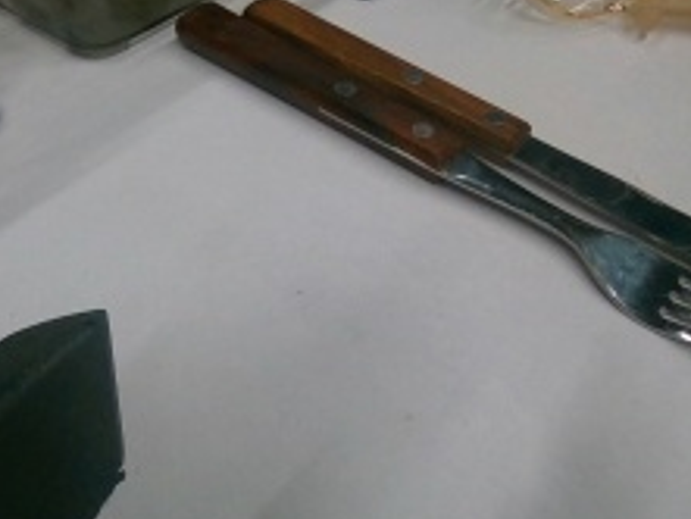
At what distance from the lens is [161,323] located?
0.500 ft

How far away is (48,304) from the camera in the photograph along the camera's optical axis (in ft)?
0.505

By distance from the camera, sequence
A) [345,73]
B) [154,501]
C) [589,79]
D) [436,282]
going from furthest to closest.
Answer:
[589,79], [345,73], [436,282], [154,501]

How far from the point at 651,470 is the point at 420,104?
11.5cm

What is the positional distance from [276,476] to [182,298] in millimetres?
49

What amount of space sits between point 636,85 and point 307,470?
171 millimetres

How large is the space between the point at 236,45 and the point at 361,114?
0.047 metres

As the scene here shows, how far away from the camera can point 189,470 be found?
0.428 ft

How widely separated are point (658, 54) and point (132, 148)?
0.590 ft

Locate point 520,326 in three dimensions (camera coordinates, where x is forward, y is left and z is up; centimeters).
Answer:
(15.6, -4.1, -1.6)

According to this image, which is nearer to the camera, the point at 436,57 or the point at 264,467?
the point at 264,467

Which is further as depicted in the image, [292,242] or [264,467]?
[292,242]

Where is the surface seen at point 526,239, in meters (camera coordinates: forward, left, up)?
(0.175, -0.047, 0.005)

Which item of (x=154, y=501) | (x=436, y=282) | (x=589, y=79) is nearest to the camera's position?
(x=154, y=501)

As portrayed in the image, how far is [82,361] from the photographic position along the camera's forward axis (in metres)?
0.075

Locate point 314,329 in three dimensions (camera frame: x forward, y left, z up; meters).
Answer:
(0.153, 0.007, -0.016)

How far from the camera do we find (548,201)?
0.595 ft

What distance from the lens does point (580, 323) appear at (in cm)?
15.8

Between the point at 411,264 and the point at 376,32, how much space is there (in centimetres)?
10.3

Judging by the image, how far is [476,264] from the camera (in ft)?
0.553

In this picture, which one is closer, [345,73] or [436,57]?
[345,73]

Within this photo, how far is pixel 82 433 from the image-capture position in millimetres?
75

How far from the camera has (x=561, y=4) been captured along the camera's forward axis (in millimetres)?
252
